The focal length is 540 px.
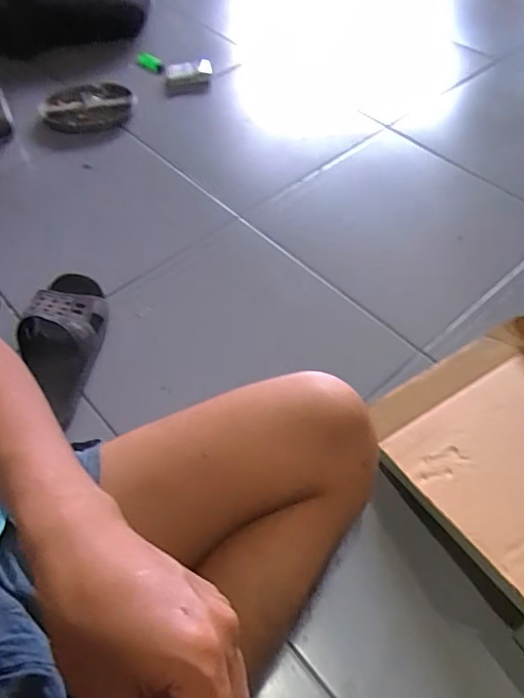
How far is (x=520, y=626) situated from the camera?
560mm

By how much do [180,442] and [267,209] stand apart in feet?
2.231

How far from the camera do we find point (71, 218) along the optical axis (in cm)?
113.5

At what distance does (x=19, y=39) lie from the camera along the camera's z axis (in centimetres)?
145.7

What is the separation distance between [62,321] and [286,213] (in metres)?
0.511

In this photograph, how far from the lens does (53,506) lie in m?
0.274

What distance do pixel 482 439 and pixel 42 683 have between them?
1.762 ft

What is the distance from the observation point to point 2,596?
426mm

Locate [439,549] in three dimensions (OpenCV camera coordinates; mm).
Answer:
(198, 223, 596)

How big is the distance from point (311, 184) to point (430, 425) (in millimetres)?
550

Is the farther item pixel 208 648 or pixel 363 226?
pixel 363 226

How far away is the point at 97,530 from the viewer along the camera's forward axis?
0.265 m

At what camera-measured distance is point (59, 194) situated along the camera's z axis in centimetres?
111.9

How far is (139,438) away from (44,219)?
80.9cm

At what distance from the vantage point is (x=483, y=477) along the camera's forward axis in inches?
25.25

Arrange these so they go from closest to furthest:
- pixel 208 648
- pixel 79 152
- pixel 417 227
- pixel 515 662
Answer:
pixel 208 648
pixel 515 662
pixel 417 227
pixel 79 152

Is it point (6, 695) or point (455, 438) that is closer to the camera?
point (6, 695)

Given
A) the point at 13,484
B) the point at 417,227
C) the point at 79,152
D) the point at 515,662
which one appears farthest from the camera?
the point at 79,152

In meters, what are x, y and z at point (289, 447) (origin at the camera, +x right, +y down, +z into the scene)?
(0.024, 0.085, 0.459)

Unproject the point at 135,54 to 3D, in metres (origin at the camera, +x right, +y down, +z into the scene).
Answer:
(-0.300, -0.700, 1.273)

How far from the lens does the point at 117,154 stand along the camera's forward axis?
1.049 m

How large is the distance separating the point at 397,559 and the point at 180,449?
29.4 cm

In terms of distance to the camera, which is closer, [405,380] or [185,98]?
[405,380]
